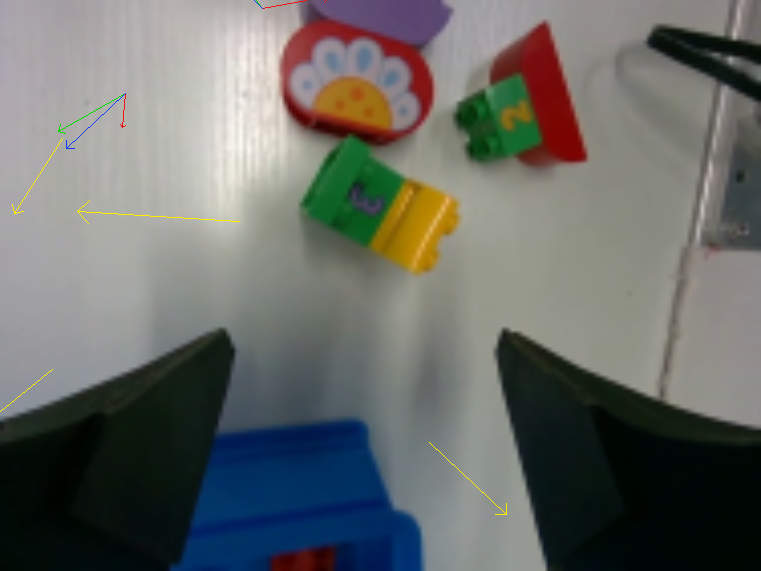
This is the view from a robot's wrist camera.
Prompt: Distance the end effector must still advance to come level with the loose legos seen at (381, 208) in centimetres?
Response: 5.8 centimeters

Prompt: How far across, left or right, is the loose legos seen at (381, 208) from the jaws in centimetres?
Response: 0.6 centimeters to the right

